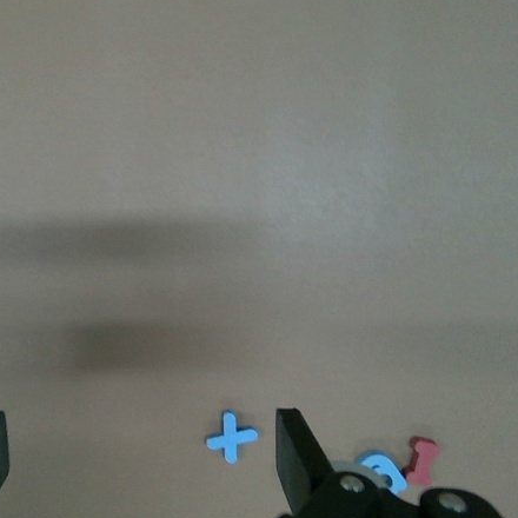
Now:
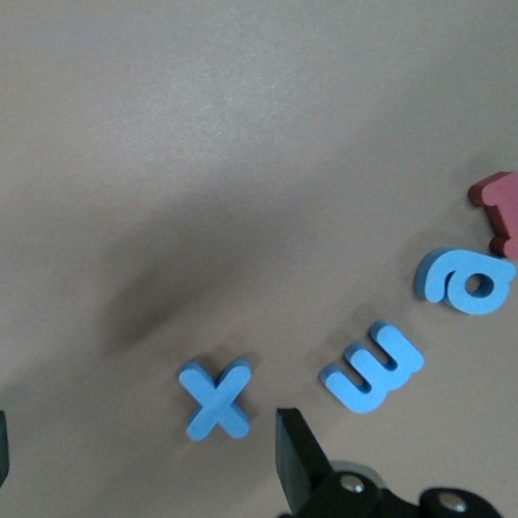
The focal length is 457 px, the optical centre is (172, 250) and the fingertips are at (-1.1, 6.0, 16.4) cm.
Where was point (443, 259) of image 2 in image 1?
[378, 457]
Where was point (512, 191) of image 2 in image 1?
[430, 453]
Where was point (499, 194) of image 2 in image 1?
[423, 449]
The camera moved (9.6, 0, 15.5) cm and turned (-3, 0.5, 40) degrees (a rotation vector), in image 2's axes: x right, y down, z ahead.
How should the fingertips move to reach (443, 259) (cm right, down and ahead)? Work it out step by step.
Match in image 1: (378, 457)
Lens distortion: small
With the camera's turn undone = (378, 457) rotated by (3, -0.5, -40) degrees = (446, 255)
Shift in y = 255 - 259 = -4 px, too small to triangulate
Depth ≈ 17.7 cm
Right of the camera = (x - centre x) × depth / focal length = (443 - 172) × 17.7 / 457 = 10.5 cm
Down from the camera = (y - centre y) × depth / focal length = (259 - 250) × 17.7 / 457 = 0.3 cm
From the fingertips = (right, down, depth) - fingertips = (10.5, 0.3, 17.7) - (-1.1, 6.0, 16.4) = (11.6, -5.7, 1.3) cm
Would closing now pinch that exact spot? no
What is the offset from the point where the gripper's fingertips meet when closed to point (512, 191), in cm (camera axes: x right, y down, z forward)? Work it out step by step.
Match in image 1: (430, 453)
Lens distortion: small, but the point shifts too little to triangulate reliably
Depth ≈ 17.2 cm
Right of the camera ≈ 13.0 cm
Down from the camera ≈ -2.3 cm
From the fingertips = (right, down, depth) - fingertips = (13.0, -2.3, 17.2) - (-1.1, 6.0, 16.4) = (14.1, -8.3, 0.8) cm
Would closing now pinch that exact spot? no
